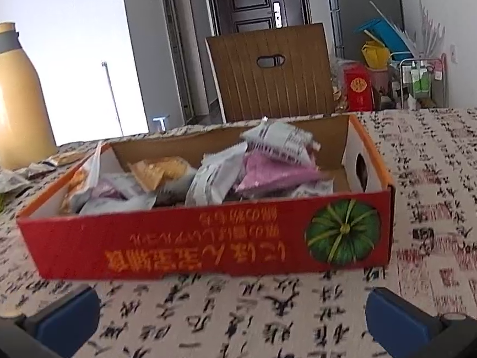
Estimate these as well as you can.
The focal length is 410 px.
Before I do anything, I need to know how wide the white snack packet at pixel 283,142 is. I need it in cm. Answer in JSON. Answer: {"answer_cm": 3.1}
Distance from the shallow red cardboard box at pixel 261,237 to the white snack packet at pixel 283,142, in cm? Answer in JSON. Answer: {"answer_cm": 8.1}
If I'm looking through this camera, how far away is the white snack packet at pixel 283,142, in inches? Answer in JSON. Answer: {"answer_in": 13.0}
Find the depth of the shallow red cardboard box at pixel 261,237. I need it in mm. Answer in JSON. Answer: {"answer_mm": 304}
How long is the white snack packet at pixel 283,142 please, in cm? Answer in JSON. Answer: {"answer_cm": 5.3}
